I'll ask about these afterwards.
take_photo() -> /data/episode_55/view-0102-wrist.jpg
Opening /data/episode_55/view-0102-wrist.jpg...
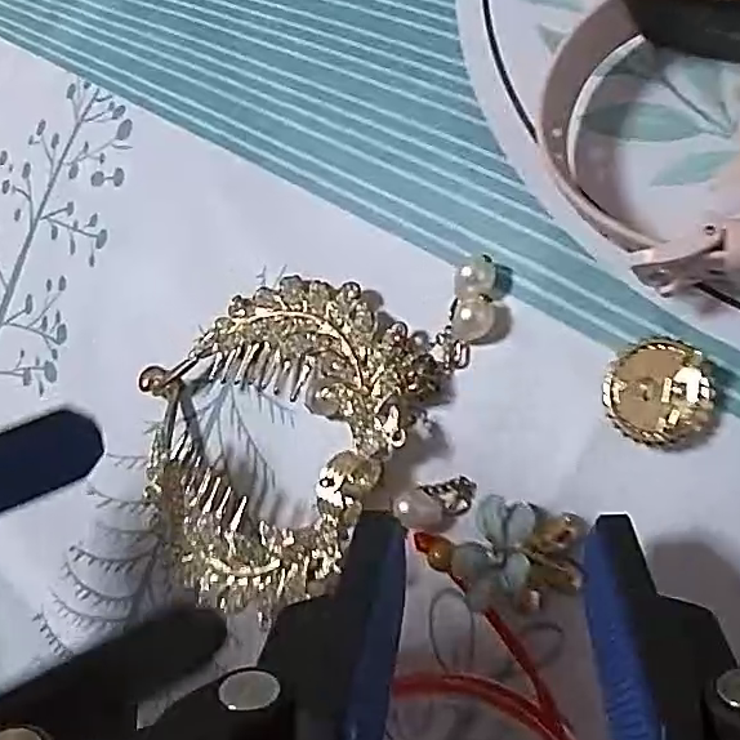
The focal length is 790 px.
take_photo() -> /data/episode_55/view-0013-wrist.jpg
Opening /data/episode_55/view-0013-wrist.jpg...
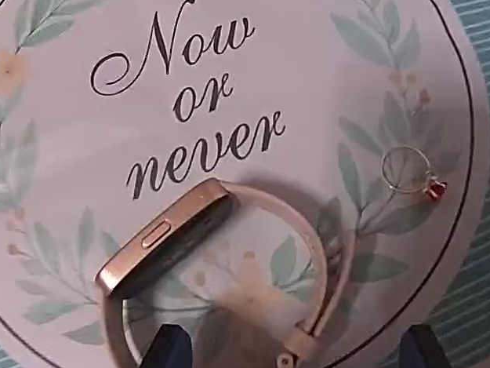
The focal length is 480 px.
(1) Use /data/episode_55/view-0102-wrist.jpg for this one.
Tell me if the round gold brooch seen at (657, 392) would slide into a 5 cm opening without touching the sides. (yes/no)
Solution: yes
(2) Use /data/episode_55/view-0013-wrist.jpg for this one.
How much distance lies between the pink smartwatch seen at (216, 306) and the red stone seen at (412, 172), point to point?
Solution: It's about 7.4 cm.
